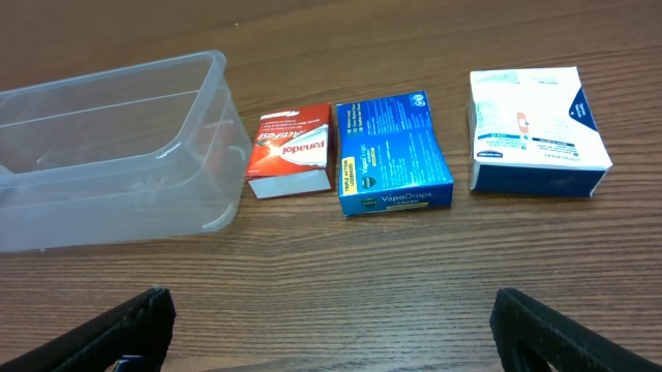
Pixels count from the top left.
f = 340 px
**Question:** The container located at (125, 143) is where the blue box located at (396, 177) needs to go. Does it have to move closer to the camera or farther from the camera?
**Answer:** Farther.

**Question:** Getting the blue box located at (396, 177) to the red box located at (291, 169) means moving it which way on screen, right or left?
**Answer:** Left.

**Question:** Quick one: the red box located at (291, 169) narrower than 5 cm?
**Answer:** Nope.

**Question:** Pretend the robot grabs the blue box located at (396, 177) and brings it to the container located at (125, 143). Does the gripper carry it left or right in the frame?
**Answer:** Left.

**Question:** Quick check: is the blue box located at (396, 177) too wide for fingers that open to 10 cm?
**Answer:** Nope.

